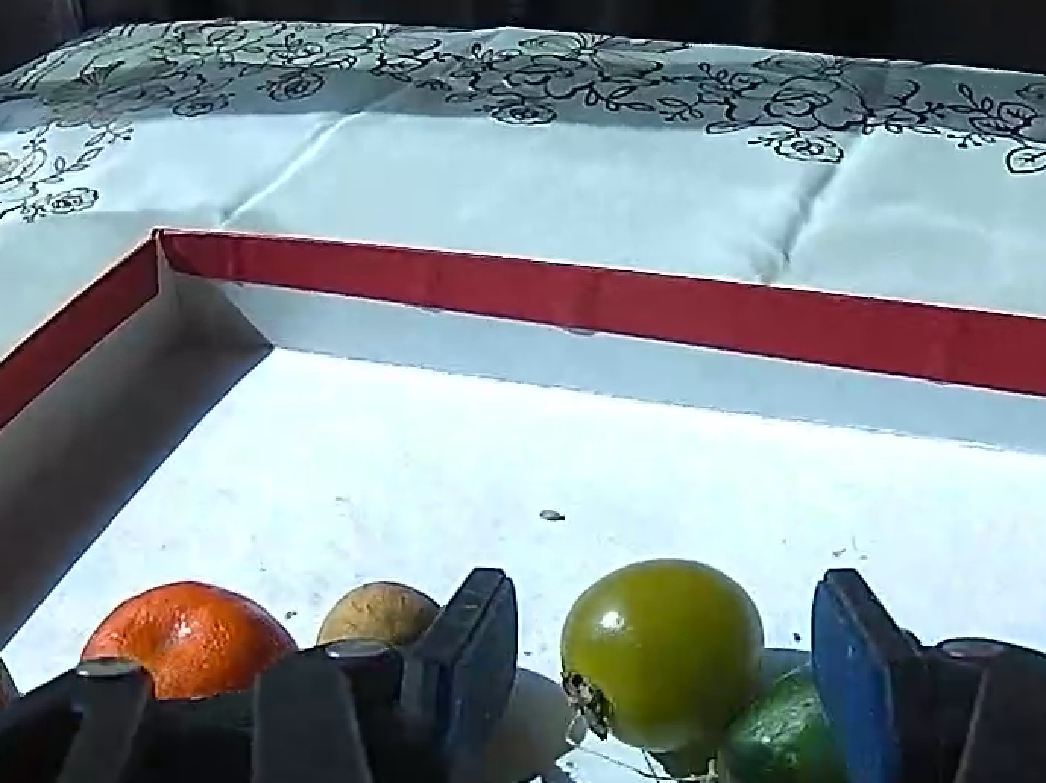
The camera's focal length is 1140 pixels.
With the gripper camera view in mind, would the yellow-green round fruit at 665,653 be wider than 2 centimetres?
Options: No | Yes
Answer: Yes
To move the red box at 708,308 onto the spot where the yellow-green round fruit at 665,653 is, which way and how far in camera left/right, up/down and forward/back?
Options: left by 1 centimetre, down by 6 centimetres, back by 9 centimetres | left by 1 centimetre, up by 6 centimetres, back by 9 centimetres
Answer: left by 1 centimetre, down by 6 centimetres, back by 9 centimetres
